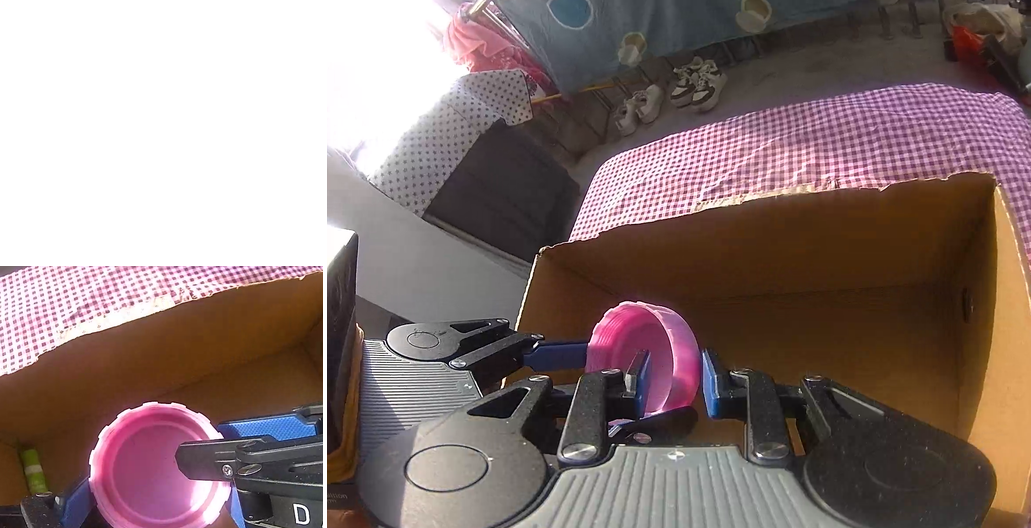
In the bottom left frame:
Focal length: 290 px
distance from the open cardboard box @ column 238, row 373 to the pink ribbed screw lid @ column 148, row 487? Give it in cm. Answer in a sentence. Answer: The estimated distance from the pink ribbed screw lid @ column 148, row 487 to the open cardboard box @ column 238, row 373 is 14.1 centimeters.
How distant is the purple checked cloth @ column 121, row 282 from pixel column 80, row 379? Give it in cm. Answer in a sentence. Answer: Pixel column 80, row 379 and the purple checked cloth @ column 121, row 282 sit about 16.2 centimeters from each other.
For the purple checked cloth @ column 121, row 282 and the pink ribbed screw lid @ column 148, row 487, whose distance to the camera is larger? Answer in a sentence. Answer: Between the purple checked cloth @ column 121, row 282 and the pink ribbed screw lid @ column 148, row 487, the more distant from the lens is the purple checked cloth.
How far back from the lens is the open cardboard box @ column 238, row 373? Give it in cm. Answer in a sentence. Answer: The distance from the camera to the open cardboard box @ column 238, row 373 is 24.6 centimeters.
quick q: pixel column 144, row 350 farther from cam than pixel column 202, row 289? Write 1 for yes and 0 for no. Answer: 0
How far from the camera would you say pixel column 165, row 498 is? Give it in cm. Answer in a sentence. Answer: Along the camera's viewing axis, pixel column 165, row 498 is 14.4 centimeters out.
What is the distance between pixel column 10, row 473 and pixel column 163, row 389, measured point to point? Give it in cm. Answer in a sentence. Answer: The Euclidean distance from pixel column 10, row 473 to pixel column 163, row 389 measures 13.2 centimeters.
